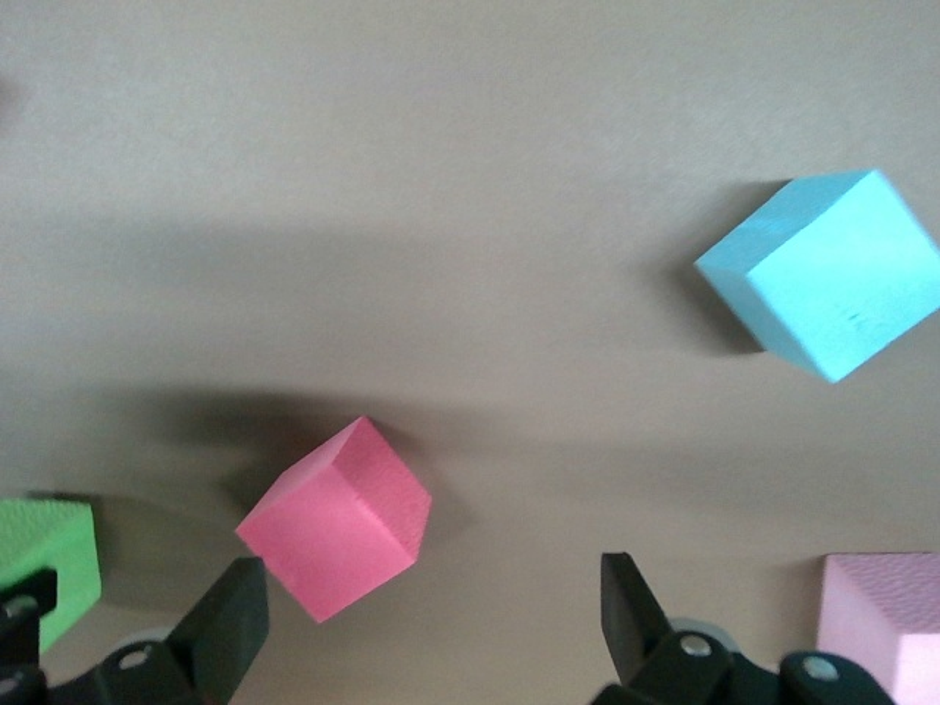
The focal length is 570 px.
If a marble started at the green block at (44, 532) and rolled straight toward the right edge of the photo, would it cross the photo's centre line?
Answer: yes
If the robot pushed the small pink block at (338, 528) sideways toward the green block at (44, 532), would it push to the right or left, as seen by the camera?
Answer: left
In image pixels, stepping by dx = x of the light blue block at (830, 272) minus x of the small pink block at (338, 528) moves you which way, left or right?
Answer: right
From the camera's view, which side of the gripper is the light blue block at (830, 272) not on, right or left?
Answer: left
